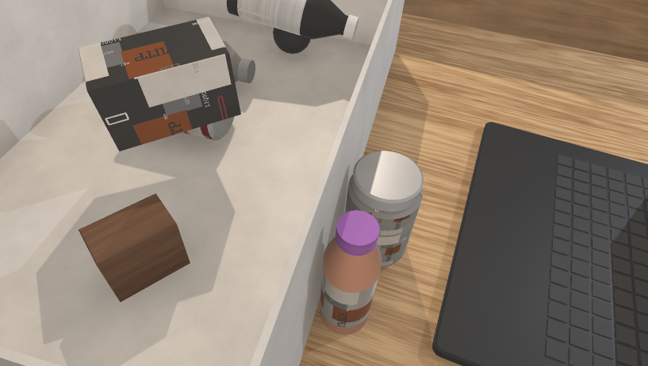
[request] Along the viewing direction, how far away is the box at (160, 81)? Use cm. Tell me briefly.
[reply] 39.8 cm or so.
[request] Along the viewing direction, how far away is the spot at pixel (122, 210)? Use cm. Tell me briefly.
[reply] 38.7 cm or so.
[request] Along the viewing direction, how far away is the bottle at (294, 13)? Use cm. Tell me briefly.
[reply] 57.9 cm or so.
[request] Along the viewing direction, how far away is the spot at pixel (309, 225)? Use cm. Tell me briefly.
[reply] 26.0 cm or so.
